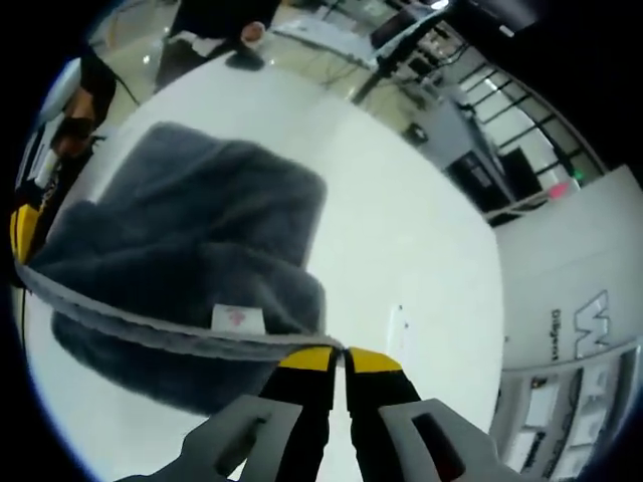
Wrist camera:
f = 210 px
What's the depth to the point at (404, 83), in centimeters? 287.1 cm
I'm trying to figure out if the point at (183, 166) or the point at (326, 142) is closer to the camera. Which? the point at (183, 166)
What distance separates the point at (261, 368) from the camera, in centimeters? 19.5 cm
Distance from camera: which is greater, the point at (457, 173) or the point at (375, 254)? the point at (457, 173)
How far does the point at (308, 287) lie from the point of view of this shot, in centimeters? 25.9 cm
